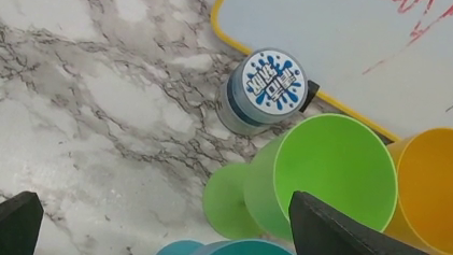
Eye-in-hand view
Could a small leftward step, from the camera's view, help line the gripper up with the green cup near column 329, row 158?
no
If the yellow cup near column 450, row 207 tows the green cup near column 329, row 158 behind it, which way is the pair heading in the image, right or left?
right
